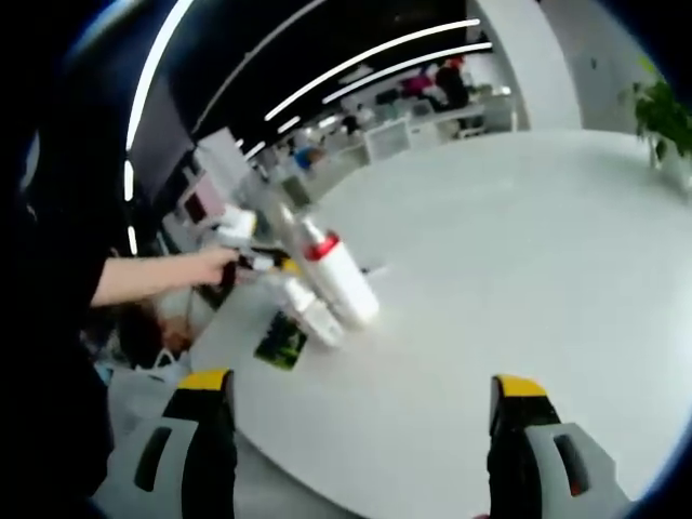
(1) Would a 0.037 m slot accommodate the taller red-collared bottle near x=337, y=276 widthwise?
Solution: no
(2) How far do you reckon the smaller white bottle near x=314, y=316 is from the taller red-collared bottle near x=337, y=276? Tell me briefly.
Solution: My estimate is 0.052 m.
